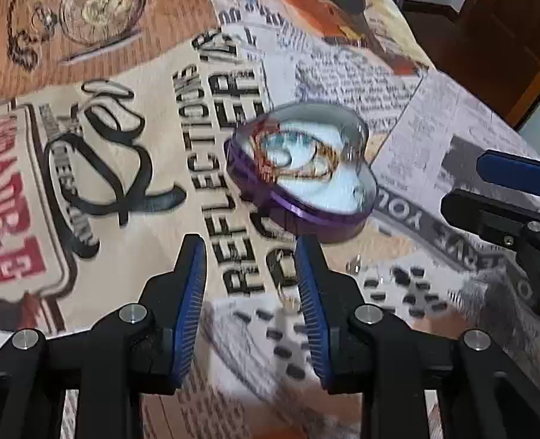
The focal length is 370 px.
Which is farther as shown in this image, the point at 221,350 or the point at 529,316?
the point at 529,316

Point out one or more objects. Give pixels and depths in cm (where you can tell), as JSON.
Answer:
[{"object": "printed bedspread", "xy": [110, 140], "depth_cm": 26.7}, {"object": "purple heart-shaped jewelry box", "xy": [302, 160], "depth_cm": 24.2}, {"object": "small gold ring", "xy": [288, 300]}]

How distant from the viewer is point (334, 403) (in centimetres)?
16.7

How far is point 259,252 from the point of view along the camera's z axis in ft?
0.707

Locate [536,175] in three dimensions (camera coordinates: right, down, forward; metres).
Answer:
(0.144, -0.016, 0.157)

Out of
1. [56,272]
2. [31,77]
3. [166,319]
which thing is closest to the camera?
[166,319]

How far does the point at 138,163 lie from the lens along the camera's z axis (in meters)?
0.240

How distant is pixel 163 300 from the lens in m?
0.089

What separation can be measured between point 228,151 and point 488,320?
0.678 feet

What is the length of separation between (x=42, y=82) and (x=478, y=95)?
172.3 cm

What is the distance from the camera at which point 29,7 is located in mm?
358

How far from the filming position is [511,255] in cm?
23.5

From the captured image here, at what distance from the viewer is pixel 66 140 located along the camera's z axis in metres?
0.238

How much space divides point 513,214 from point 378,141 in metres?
0.176

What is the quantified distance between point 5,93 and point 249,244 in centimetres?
38.2

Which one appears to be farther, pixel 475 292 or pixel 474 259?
pixel 474 259

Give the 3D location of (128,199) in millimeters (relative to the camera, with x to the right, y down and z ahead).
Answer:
(-91, -11, 222)

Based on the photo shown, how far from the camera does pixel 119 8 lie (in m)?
0.419
